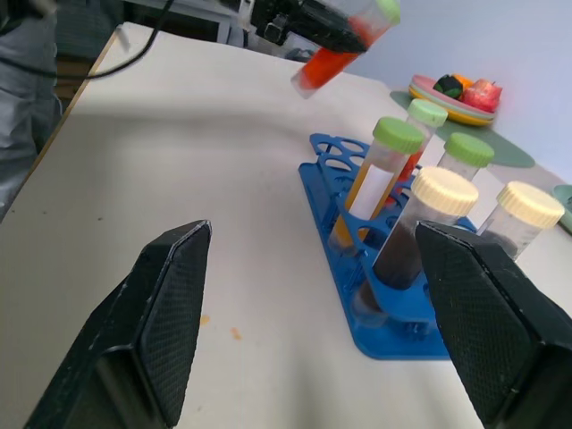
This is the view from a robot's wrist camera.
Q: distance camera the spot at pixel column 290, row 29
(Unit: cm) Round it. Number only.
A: 29
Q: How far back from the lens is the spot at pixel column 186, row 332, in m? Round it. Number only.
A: 0.08
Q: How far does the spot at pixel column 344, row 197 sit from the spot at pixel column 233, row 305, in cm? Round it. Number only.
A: 13
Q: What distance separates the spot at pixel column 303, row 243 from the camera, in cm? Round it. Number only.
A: 31
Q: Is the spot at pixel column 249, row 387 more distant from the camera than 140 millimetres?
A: Yes
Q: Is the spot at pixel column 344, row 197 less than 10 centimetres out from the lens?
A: No
